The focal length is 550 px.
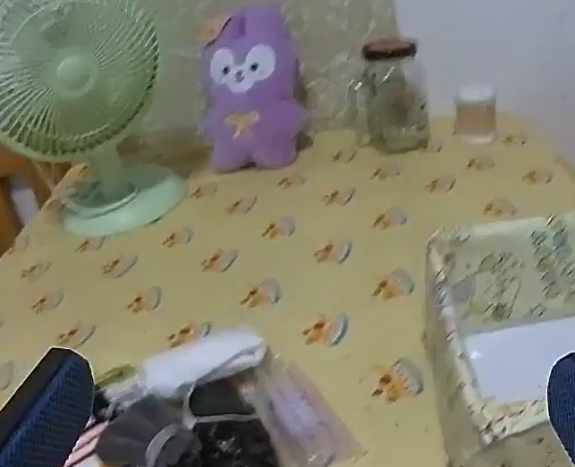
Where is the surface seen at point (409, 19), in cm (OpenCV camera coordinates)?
(17.5, -31.0, 74.5)

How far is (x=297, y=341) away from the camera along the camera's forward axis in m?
0.494

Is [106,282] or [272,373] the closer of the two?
[272,373]

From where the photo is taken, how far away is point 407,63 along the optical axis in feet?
2.329

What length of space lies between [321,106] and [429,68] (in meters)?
0.173

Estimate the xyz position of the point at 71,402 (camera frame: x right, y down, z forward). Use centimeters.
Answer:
(-4.4, 3.5, 10.3)

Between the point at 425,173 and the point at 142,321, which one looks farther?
the point at 425,173

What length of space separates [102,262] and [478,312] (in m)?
0.465

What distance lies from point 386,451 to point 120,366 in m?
0.253

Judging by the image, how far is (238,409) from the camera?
38.2cm

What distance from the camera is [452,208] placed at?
0.651 meters

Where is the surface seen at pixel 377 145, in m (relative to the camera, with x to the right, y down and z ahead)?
(0.123, -0.120, 0.742)

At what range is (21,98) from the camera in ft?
1.729

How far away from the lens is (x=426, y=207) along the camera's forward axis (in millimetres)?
671

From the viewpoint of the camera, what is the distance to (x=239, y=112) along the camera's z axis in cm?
74.8

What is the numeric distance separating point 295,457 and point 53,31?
47.0 cm

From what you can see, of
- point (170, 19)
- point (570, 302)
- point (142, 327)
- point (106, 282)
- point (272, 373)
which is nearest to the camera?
point (570, 302)

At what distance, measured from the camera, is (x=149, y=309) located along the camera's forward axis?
0.568 m

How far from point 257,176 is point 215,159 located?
0.072m

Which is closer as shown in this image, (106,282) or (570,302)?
(570,302)

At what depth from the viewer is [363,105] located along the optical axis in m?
0.802

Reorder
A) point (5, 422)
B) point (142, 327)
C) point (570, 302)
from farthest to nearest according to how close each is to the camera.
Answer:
point (142, 327) > point (570, 302) > point (5, 422)

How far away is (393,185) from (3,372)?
529 mm
